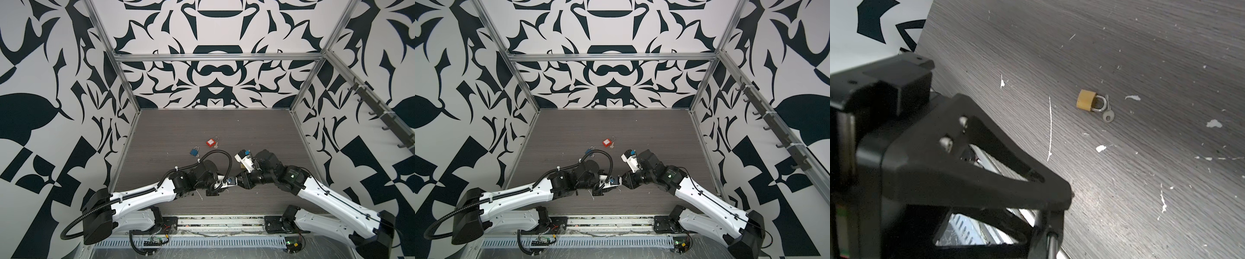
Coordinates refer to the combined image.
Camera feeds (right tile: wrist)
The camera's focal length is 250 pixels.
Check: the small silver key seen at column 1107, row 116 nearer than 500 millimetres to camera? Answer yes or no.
yes
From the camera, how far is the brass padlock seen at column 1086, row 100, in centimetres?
28.5 centimetres
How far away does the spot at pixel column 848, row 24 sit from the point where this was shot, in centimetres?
56.1 centimetres
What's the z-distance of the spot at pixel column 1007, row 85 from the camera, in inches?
15.2 inches
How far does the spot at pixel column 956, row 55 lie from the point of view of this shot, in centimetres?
48.5 centimetres
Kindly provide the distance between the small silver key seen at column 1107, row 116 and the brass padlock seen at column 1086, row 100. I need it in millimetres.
29 millimetres
